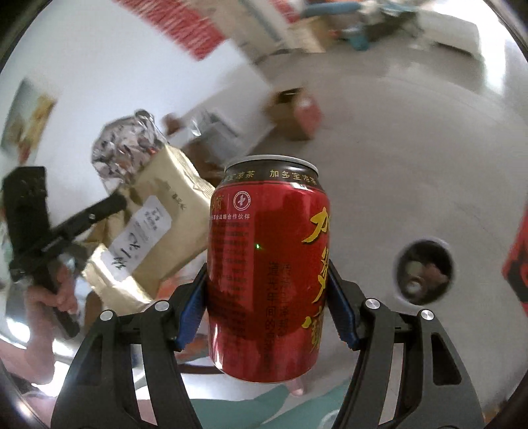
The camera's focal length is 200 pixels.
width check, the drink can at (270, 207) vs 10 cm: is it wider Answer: nope
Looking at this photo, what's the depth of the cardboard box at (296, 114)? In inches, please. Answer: 47.7 in.
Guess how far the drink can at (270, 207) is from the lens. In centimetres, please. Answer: Approximately 7.9 cm.
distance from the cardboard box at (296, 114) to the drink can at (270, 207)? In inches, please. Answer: That's roughly 52.1 in.
